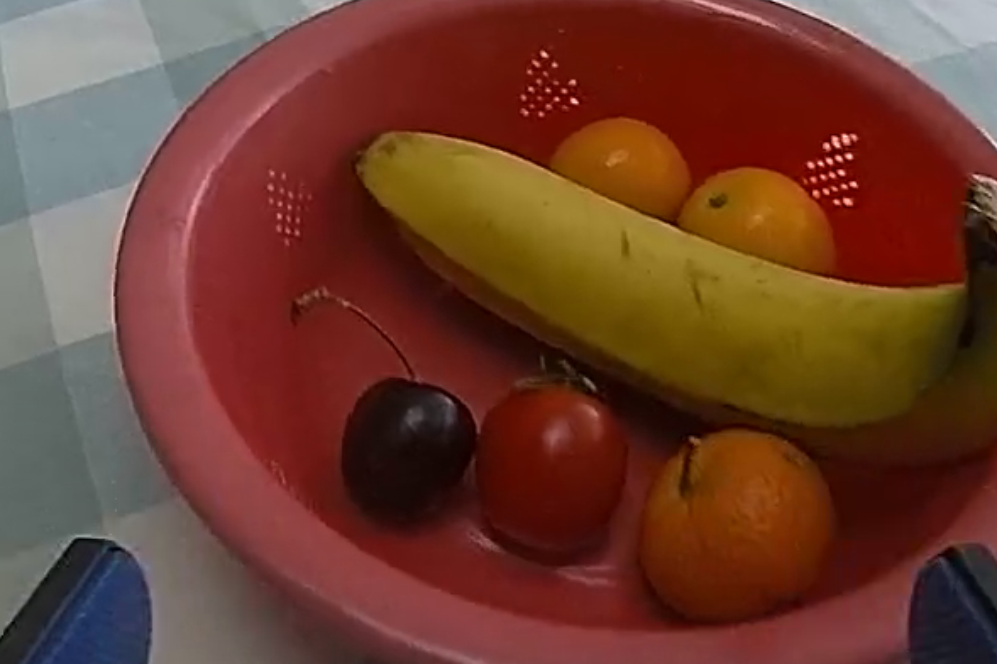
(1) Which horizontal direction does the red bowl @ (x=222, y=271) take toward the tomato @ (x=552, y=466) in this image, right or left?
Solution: right
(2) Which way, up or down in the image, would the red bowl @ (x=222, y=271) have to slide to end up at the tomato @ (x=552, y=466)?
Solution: down
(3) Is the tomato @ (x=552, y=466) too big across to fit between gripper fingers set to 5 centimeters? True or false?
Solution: False
